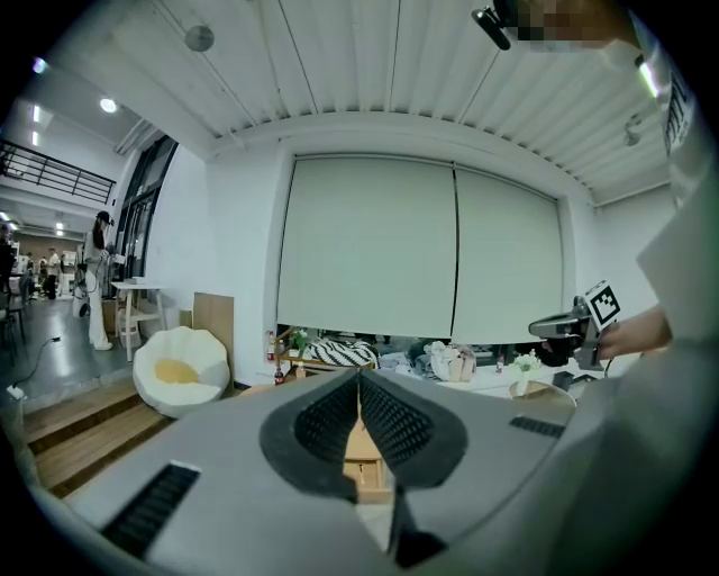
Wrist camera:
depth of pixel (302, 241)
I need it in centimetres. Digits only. 159.8
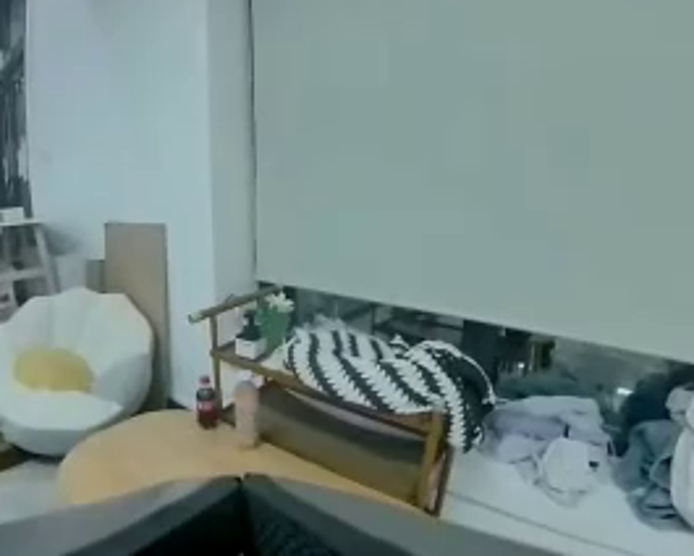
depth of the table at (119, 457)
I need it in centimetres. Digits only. 88.7
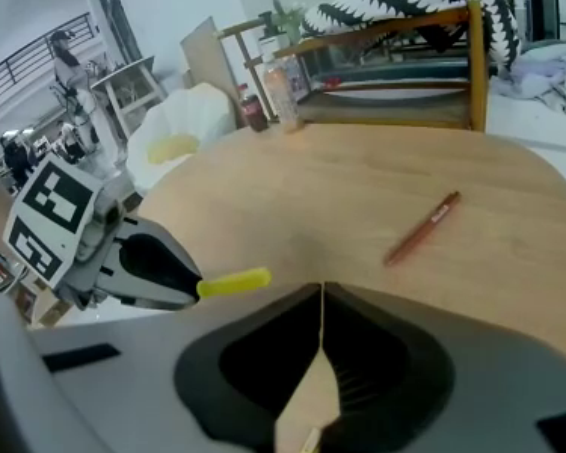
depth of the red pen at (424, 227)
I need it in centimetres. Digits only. 24.8
